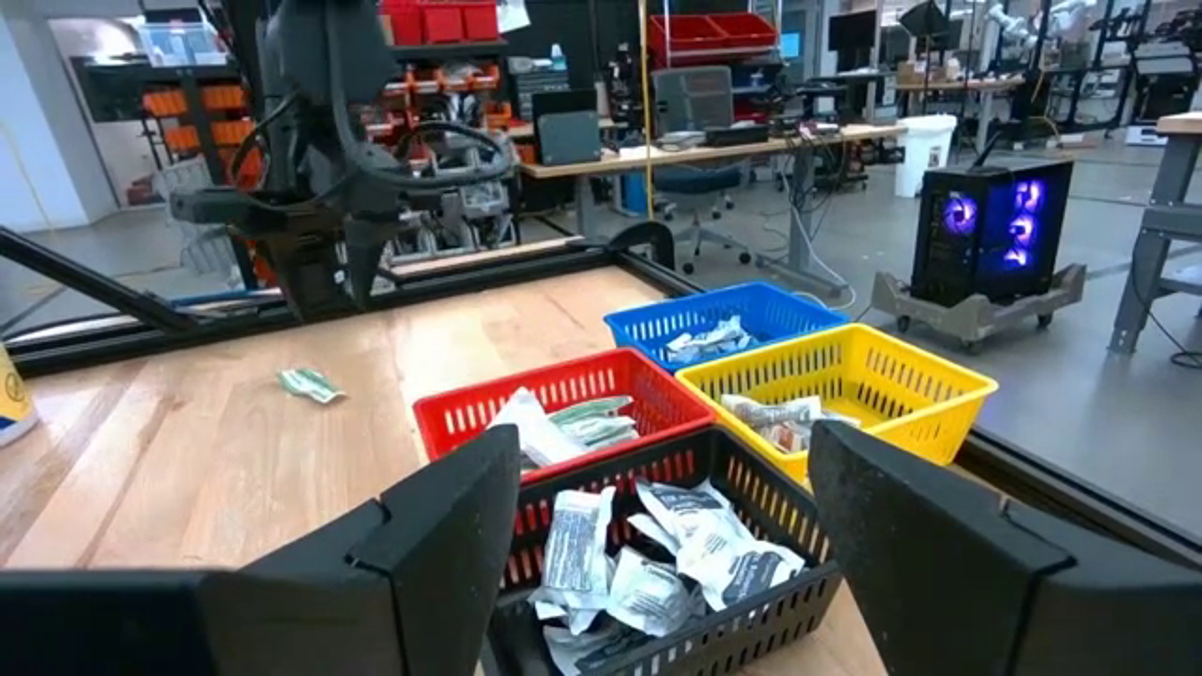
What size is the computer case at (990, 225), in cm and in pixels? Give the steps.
Physical size ≈ 45.4 cm
Opposite edges: (982, 294), (998, 167)
Apparent size = sqrt((998 - 982)^2 + (294 - 167)^2) = 128 px
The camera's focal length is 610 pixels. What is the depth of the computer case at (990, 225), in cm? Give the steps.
Depth = focal length * physical size / apparent size = 610 * 45.4 / 128 = 216.4 cm
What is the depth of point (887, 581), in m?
0.083
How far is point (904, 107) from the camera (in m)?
4.851
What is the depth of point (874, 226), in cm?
375.3
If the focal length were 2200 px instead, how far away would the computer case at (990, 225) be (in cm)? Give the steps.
Depth = focal length * physical size / apparent size = 2200 * 45.4 / 128 = 780.3 cm
